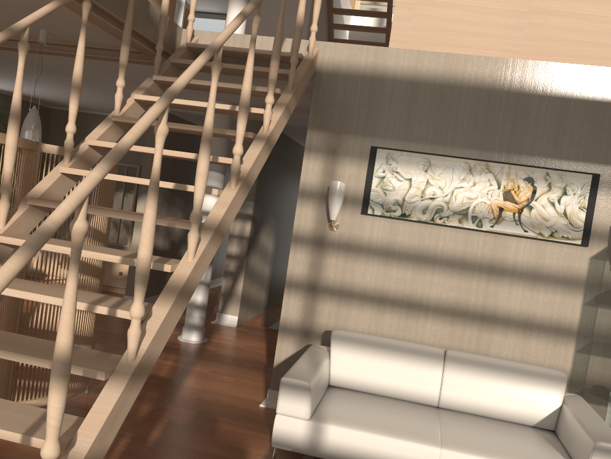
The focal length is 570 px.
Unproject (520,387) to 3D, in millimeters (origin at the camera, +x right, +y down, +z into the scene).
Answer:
(1302, 953, 3426)

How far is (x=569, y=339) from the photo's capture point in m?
3.81

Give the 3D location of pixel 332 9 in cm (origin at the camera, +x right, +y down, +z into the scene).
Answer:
(43, -342, 888)

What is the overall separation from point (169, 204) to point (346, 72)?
12.3 ft

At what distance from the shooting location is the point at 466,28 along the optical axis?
4.11m

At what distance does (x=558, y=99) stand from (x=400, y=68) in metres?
1.08

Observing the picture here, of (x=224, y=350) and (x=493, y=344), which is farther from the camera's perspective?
(x=224, y=350)

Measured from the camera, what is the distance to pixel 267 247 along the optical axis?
7464 millimetres

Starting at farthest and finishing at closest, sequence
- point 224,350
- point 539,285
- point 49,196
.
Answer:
point 224,350 → point 539,285 → point 49,196

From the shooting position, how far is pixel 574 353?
12.5 ft

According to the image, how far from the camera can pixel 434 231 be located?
13.1 ft

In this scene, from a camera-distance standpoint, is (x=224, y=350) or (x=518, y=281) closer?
(x=518, y=281)

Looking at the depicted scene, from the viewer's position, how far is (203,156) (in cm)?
240

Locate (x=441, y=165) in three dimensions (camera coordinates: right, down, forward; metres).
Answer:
(0.95, -0.44, 3.95)

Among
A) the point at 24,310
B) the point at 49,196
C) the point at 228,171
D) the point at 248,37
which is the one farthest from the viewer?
the point at 228,171

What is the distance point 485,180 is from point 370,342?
1362mm

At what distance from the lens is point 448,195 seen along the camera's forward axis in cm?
395

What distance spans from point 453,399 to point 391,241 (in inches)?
45.2

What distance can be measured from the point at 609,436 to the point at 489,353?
1.12m

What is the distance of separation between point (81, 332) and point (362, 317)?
1.90 meters

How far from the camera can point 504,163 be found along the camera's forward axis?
3865 mm

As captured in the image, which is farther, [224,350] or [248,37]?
[224,350]

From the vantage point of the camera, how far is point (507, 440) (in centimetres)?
309
